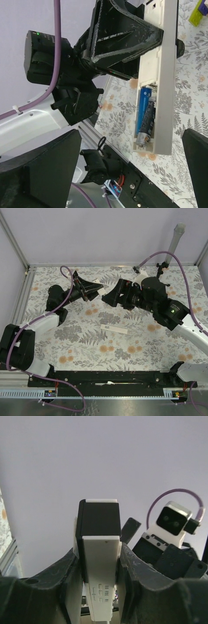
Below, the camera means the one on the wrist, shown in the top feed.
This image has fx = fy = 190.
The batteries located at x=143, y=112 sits 2.6 centimeters from the gripper's fingertips.
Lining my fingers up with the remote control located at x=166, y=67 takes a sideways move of 3.0 centimeters to the right.
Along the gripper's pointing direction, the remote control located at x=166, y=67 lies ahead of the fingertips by 5.2 centimeters.
